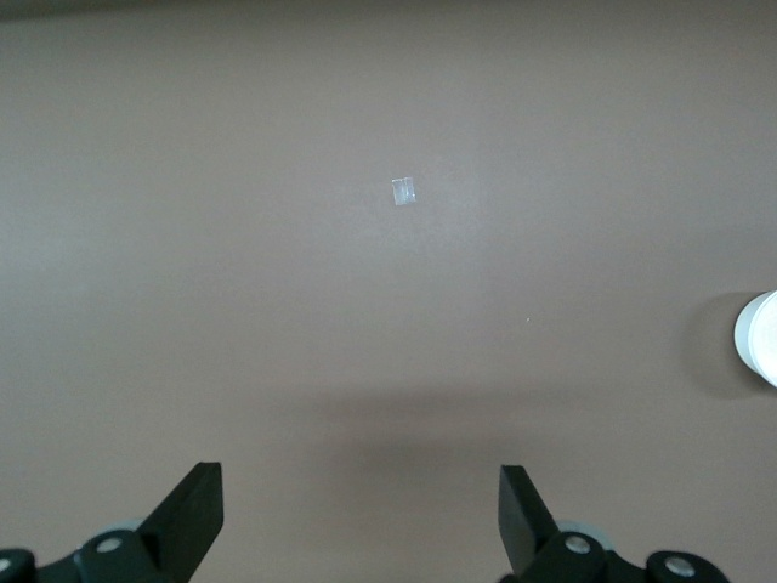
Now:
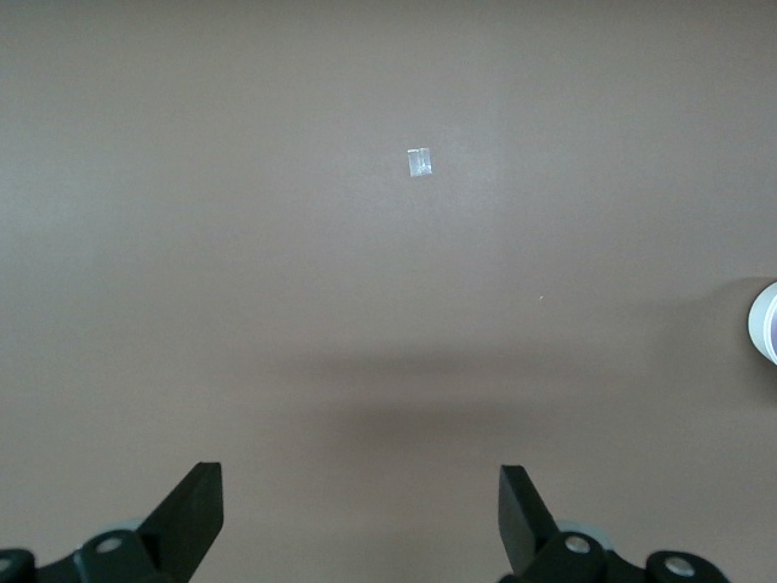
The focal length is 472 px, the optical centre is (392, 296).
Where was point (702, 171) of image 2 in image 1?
[677, 191]
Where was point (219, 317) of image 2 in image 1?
[210, 349]
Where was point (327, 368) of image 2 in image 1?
[318, 397]
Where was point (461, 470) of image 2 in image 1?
[457, 497]
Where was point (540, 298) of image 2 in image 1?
[528, 319]
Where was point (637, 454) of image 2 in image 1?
[634, 474]
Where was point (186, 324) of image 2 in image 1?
[178, 357]
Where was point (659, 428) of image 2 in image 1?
[654, 446]
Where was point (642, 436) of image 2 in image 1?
[637, 455]
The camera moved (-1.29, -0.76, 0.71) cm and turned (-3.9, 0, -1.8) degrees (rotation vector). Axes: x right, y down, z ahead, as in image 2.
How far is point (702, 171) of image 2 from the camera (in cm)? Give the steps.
Match in image 1: (677, 191)
Lens distortion: small
Corrected for the turn = (677, 191) rotated by (3.9, 0, 1.8) degrees = (686, 166)
Parallax in x = 686 - 702 = -16 px
Pixels from centre = 686 - 392 = 294 px
Depth = (focal length * move right - pixels from centre * move ahead) / parallax = (472 * (-1.29) - 294 * 0.71) / (-16) = (-608.88 - 208.74) / (-16) = -817.62 / (-16) = 51.1 cm
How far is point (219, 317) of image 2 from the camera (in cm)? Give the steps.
Match in image 1: (210, 349)
Lens distortion: small
Corrected for the turn = (210, 349) rotated by (3.9, 0, 1.8) degrees = (210, 311)
Parallax in x = 210 - 219 = -9 px, too small to triangulate
Depth ~ 57.8 cm
